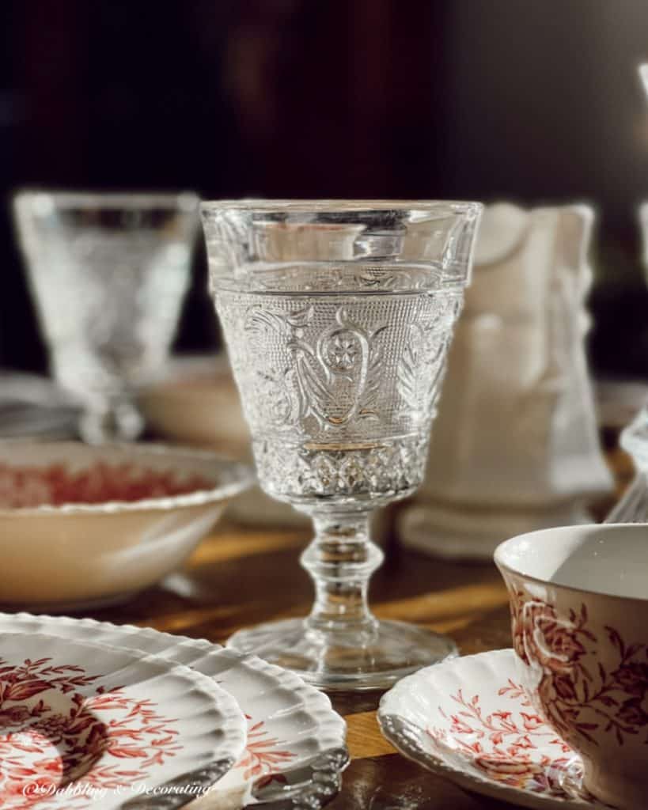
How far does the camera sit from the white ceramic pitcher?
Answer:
0.761 meters
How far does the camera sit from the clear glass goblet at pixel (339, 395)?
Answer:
0.608 meters
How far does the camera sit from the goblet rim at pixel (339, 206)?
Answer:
0.596 meters
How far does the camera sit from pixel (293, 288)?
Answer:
0.602 meters
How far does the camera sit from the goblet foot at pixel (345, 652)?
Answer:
0.623 meters
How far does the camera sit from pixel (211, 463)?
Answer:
0.754 meters
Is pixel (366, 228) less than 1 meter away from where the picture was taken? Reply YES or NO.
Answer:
YES
